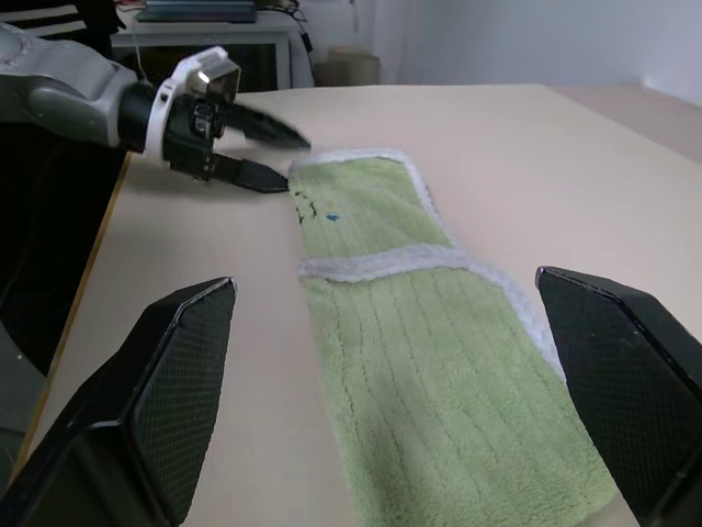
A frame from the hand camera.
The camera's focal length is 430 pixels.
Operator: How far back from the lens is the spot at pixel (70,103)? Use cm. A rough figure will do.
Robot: Roughly 31 cm
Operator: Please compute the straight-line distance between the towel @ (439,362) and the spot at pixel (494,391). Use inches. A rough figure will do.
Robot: Roughly 1 in
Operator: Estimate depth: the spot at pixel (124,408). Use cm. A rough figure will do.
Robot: Roughly 6 cm
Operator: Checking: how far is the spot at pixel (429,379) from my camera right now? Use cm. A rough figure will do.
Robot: Roughly 21 cm
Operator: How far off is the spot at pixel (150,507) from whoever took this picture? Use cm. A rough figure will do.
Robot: Roughly 6 cm
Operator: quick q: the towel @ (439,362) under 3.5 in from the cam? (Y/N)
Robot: N
